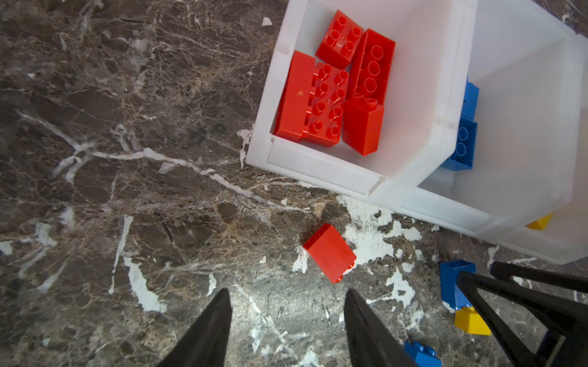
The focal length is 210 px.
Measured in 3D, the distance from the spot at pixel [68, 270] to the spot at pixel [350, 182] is 220 millimetres.
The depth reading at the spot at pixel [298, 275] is 192 millimetres.
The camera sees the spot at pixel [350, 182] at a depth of 167 millimetres.
